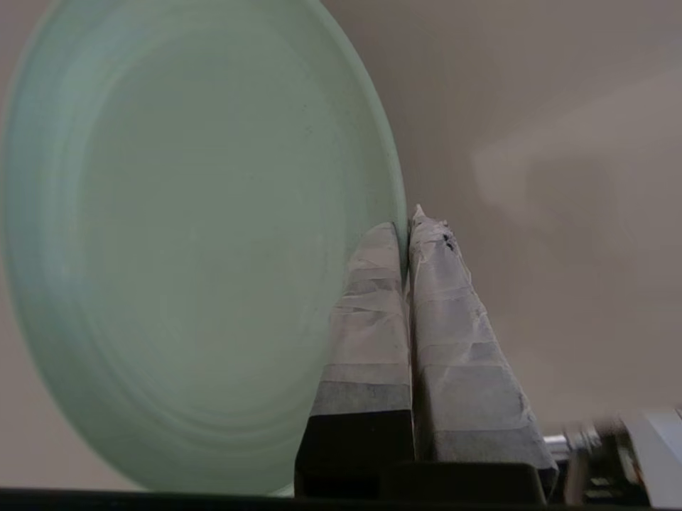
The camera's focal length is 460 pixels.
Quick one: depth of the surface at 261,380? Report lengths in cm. 20.3 cm
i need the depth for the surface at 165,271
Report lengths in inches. 8.6 in
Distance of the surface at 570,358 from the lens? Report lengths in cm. 15.5 cm
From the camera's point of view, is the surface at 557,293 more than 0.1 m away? Yes
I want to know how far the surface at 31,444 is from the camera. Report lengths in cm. 31.2 cm
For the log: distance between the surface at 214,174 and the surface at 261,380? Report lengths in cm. 9.2 cm
